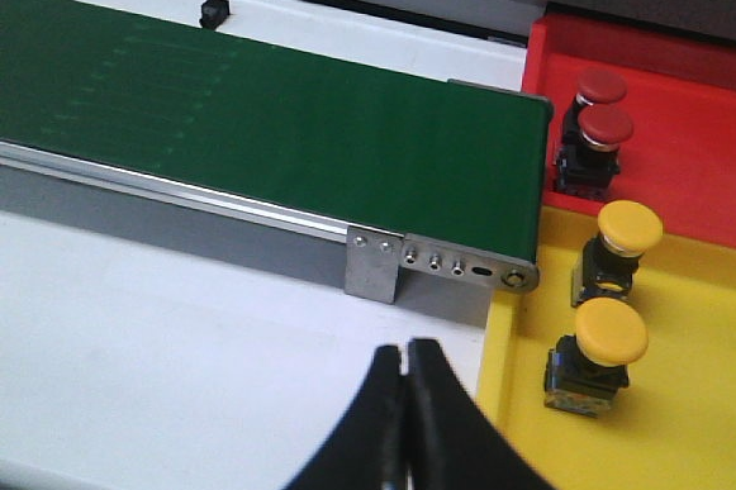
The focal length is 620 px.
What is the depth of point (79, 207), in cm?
44.0
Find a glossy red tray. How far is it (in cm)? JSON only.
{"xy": [716, 158], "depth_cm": 53.0}
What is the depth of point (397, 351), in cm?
11.3
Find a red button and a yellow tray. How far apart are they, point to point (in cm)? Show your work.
Red button: at (598, 84), depth ≈ 45.7 cm
Yellow tray: at (699, 451), depth ≈ 36.1 cm
Difference in the image plane ≈ 23.3 cm
Depth difference = 45.7 - 36.1 = 9.6 cm
Total distance = √(difference in the image plane² + depth difference²) = √(23.3² + 9.6²) = 25.2 cm
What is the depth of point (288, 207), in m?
0.364
